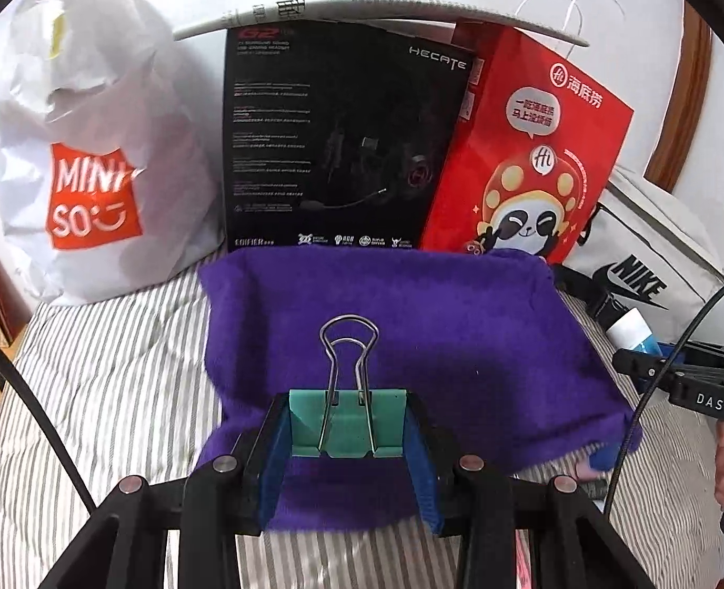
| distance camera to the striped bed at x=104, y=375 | 19 centimetres |
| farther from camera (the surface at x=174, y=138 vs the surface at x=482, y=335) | the surface at x=482, y=335 |
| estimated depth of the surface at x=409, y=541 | 15 centimetres |
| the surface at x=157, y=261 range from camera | 24 centimetres |
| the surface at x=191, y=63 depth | 20 centimetres |
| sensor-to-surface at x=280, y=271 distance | 27 centimetres |
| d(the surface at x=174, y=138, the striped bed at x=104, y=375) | 19 centimetres |
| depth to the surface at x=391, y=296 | 30 centimetres |
